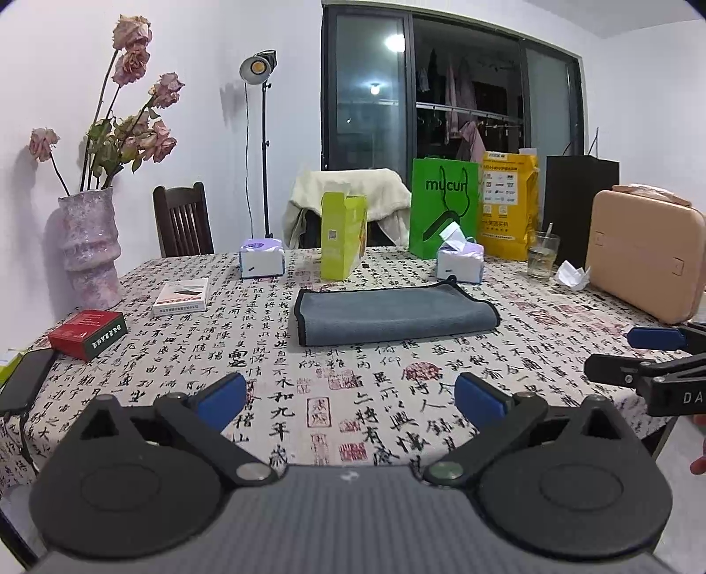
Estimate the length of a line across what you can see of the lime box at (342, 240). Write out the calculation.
Actual size ~ 17.9 cm
Edges: (342, 280), (344, 193)
Size in pixels = sqrt((344 - 342)**2 + (280 - 193)**2) = 87 px
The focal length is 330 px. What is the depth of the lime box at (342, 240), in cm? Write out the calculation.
Distance from the camera = focal length * actual size / size in pixels = 330 * 17.9 / 87 = 67.9 cm
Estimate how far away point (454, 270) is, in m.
0.68
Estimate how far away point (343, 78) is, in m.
2.03
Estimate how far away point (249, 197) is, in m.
1.91
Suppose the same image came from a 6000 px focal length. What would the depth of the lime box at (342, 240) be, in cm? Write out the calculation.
Distance from the camera = focal length * actual size / size in pixels = 6000 * 17.9 / 87 = 1234.5 cm
